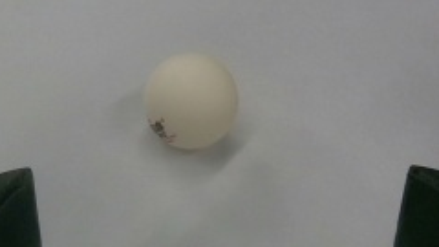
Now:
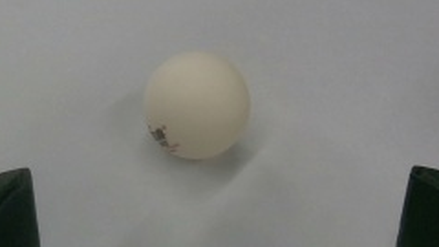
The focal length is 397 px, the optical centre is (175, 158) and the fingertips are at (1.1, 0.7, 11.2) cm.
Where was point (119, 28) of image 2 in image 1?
[118, 33]
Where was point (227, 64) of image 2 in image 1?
[218, 65]
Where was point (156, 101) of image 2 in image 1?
[154, 98]
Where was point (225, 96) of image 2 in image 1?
[217, 93]
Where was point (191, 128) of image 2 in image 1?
[186, 121]
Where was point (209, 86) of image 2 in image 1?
[202, 85]
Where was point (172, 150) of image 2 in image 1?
[170, 141]
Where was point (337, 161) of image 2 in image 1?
[321, 153]
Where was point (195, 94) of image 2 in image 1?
[190, 90]
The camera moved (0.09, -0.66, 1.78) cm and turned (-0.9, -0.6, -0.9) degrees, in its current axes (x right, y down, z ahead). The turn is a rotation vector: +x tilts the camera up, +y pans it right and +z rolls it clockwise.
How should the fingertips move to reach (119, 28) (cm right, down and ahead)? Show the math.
Match in image 1: (118, 33)
Lens distortion: small
Corrected for the turn = (118, 33) rotated by (0.9, 0.6, 0.9) degrees = (124, 25)
Shift in x = 124 − 119 = 5 px, too small to triangulate
Depth by eye ≈ 20.9 cm
Right of the camera = (x − centre x) × depth / focal length = (119 − 175) × 20.9 / 397 = -2.9 cm
Down from the camera = (y − centre y) × depth / focal length = (28 − 158) × 20.9 / 397 = -6.8 cm
From the fingertips = (right, down, depth) − fingertips = (-2.9, -6.8, 20.9) − (1.1, 0.7, 11.2) = (-4.0, -7.5, 9.7) cm
Is that point where the fingertips would close? no
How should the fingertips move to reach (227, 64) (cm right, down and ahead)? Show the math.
Match in image 1: (218, 65)
Lens distortion: small
Corrected for the turn = (218, 65) rotated by (0.9, 0.6, 0.9) degrees = (224, 59)
Shift in y = 59 − 64 = -5 px, too small to triangulate
Depth by eye ≈ 14.2 cm
Right of the camera = (x − centre x) × depth / focal length = (227 − 175) × 14.2 / 397 = 1.9 cm
Down from the camera = (y − centre y) × depth / focal length = (64 − 158) × 14.2 / 397 = -3.4 cm
From the fingertips = (right, down, depth) − fingertips = (1.9, -3.4, 14.2) − (1.1, 0.7, 11.2) = (0.8, -4.1, 3.0) cm
Is that point where the fingertips would close? no
